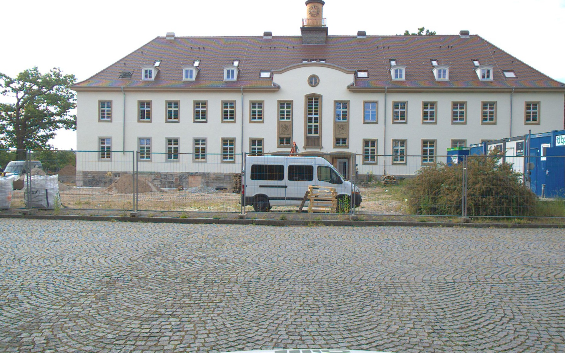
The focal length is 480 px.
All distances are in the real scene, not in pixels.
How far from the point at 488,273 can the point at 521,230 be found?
270 inches

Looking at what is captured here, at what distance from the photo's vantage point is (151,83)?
50.5m

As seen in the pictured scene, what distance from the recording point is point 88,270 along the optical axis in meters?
7.12

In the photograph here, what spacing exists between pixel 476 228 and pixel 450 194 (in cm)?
268

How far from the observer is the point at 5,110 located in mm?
76361

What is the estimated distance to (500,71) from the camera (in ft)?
164

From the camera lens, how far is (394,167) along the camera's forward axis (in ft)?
160

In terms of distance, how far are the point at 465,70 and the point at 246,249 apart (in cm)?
4716

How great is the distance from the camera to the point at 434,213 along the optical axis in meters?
16.1

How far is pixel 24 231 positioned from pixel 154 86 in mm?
39757

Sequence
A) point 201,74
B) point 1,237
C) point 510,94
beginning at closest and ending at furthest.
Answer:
point 1,237
point 510,94
point 201,74

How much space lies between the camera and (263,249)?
9.16 metres

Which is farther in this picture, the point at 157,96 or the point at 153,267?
the point at 157,96

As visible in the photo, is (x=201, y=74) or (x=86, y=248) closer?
(x=86, y=248)

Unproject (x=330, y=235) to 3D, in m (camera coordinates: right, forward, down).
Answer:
(1.05, 11.43, 1.42)

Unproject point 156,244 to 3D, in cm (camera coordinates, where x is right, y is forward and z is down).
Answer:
(-261, 950, 136)

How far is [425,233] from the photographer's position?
40.0 ft

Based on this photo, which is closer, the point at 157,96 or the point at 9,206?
the point at 9,206

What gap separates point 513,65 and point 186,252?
2002 inches

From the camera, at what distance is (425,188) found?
690 inches

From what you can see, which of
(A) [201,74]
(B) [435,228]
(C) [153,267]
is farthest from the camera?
(A) [201,74]

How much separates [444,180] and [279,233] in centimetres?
829

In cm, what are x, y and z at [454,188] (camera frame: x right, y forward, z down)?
(581, 1645, 49)
